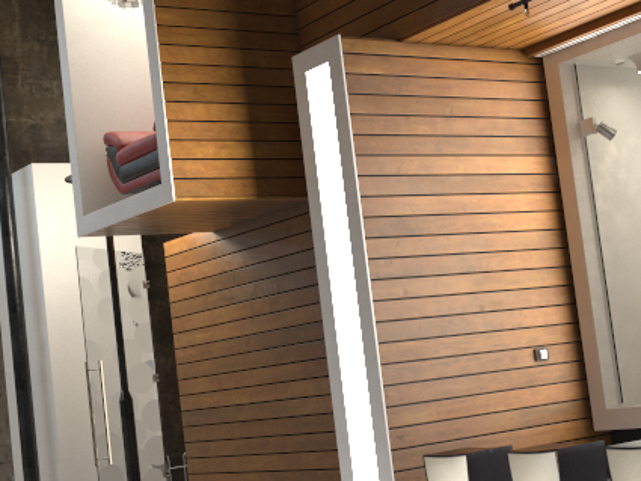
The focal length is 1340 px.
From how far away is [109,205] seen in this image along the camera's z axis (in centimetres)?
992

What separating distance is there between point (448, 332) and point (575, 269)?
1209 millimetres

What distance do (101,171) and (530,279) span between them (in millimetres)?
3483

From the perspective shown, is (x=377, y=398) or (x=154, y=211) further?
(x=154, y=211)

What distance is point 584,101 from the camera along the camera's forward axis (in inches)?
373

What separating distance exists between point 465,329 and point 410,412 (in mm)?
719

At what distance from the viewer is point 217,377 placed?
1105 centimetres

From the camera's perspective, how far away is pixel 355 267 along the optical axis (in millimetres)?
8518

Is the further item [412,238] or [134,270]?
[134,270]

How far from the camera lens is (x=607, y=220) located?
371 inches

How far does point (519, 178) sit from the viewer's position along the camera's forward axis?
9.26 metres

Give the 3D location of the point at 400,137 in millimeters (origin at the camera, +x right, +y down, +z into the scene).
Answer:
(525, -672, 8731)

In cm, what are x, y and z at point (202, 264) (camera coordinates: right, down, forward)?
(-97, 20, 1119)

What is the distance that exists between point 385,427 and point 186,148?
2398 millimetres

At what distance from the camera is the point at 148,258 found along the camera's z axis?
1376cm

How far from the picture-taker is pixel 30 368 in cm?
1263

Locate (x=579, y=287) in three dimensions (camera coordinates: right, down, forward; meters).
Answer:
(1.82, 0.33, 9.29)

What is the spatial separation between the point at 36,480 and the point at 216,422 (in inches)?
80.9

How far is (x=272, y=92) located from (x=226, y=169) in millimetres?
716

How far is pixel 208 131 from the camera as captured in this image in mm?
9321

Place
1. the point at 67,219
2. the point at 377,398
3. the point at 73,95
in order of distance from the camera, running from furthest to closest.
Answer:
the point at 67,219
the point at 73,95
the point at 377,398

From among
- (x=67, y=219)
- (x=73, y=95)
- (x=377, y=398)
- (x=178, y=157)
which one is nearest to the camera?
(x=377, y=398)

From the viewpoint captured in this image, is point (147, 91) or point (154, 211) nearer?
point (154, 211)
